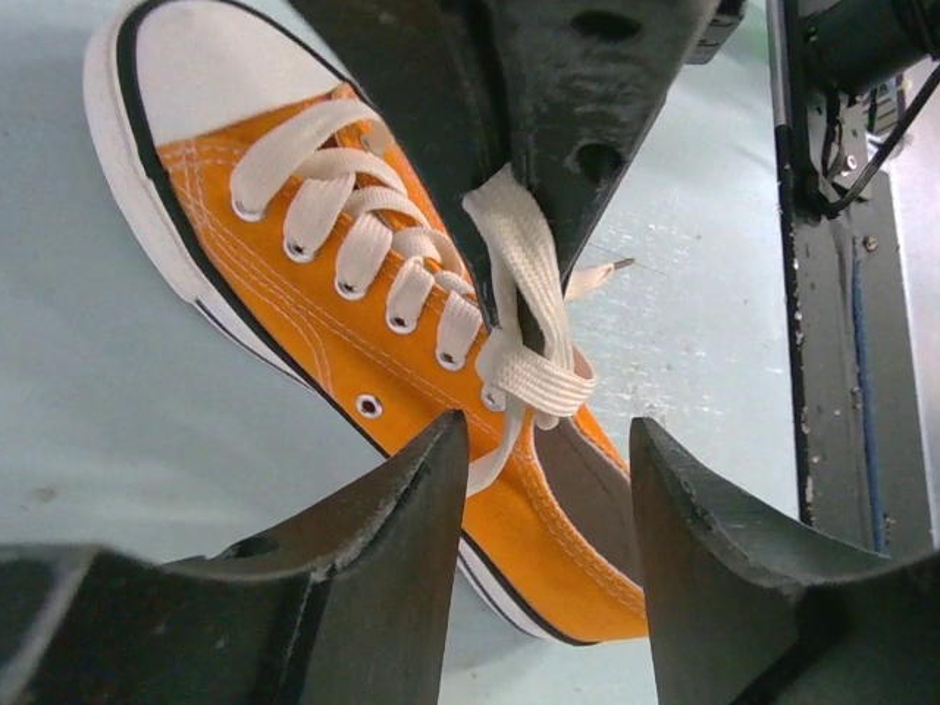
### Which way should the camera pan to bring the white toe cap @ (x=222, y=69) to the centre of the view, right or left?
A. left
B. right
A

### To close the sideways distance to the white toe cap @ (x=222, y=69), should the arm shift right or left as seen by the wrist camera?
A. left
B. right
A

